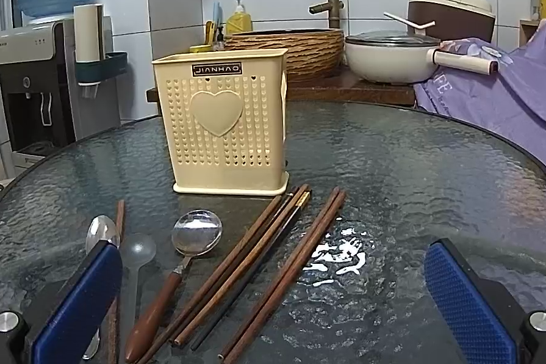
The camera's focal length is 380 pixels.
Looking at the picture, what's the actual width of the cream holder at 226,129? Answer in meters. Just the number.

0.134

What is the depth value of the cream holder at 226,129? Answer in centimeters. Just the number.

39.9

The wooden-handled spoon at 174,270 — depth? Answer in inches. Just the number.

11.1

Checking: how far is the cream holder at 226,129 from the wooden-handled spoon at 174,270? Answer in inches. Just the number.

6.5

